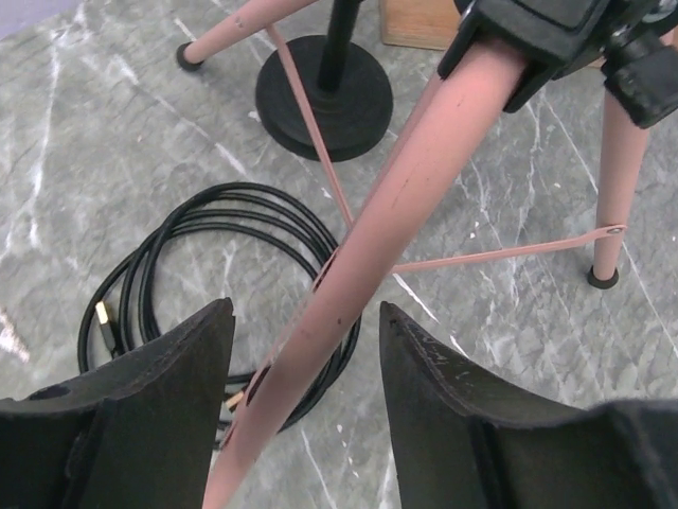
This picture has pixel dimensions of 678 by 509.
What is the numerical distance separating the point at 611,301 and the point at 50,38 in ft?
1.58

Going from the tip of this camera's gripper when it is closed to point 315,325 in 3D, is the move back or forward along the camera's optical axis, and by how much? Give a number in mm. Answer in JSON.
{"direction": "back", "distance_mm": 27}

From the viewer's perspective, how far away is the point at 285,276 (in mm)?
321

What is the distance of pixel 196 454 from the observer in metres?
0.10

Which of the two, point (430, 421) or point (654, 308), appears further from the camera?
point (654, 308)

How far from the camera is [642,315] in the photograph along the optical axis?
360 millimetres

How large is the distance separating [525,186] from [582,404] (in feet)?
0.56

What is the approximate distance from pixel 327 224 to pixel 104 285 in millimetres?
157

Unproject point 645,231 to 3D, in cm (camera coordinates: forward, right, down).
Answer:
(38.4, 25.4, -1.9)

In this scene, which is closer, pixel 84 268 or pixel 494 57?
pixel 494 57

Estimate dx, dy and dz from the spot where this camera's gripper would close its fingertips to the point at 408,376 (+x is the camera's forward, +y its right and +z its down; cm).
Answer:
(-5.3, 2.6, 0.7)

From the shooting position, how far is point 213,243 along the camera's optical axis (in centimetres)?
31.9

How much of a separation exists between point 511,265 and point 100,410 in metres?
0.34

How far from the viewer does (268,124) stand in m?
0.34

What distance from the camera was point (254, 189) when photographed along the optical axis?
322mm

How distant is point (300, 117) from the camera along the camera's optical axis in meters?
0.34

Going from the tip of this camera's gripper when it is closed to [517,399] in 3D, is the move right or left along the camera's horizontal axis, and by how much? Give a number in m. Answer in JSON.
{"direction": "right", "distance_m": 0.040}

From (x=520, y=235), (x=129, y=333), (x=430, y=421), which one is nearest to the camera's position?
(x=430, y=421)

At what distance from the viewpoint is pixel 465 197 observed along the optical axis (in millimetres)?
365

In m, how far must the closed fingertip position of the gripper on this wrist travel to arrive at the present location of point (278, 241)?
0.17

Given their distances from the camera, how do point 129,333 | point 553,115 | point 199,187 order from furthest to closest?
point 553,115 > point 199,187 > point 129,333

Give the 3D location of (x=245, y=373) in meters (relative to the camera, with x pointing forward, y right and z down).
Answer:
(0.296, -0.061, 0.078)

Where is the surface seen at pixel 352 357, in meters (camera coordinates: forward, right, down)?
(0.312, 0.009, 0.070)

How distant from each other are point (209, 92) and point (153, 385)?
1.052ft

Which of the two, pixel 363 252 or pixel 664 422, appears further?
pixel 363 252

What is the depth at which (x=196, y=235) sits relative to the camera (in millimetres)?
318

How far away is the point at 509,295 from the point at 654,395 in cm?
12.9
